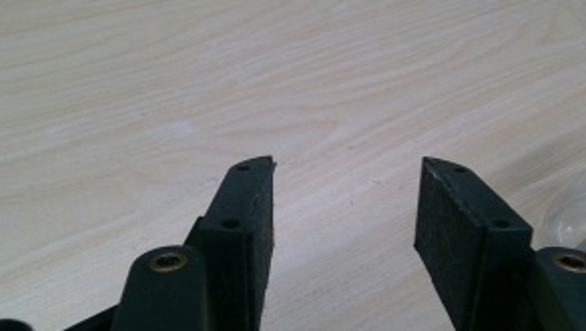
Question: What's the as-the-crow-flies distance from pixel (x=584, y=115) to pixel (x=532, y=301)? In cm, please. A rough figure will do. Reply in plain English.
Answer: The real-world distance between pixel (x=584, y=115) and pixel (x=532, y=301) is approximately 28 cm.

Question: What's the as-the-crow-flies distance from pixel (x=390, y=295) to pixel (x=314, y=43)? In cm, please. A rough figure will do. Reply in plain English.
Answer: The real-world distance between pixel (x=390, y=295) and pixel (x=314, y=43) is approximately 20 cm.

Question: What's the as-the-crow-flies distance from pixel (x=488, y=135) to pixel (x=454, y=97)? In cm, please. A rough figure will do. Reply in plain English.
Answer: The real-world distance between pixel (x=488, y=135) and pixel (x=454, y=97) is approximately 4 cm.

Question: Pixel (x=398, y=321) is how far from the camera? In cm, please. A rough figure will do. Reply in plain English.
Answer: The range from the camera to pixel (x=398, y=321) is 19 cm.

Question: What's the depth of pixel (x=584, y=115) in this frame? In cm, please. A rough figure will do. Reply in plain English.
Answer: The depth of pixel (x=584, y=115) is 29 cm.

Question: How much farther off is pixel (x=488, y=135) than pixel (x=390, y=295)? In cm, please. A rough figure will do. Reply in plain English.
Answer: The front-to-back separation from pixel (x=390, y=295) back to pixel (x=488, y=135) is 7 cm.

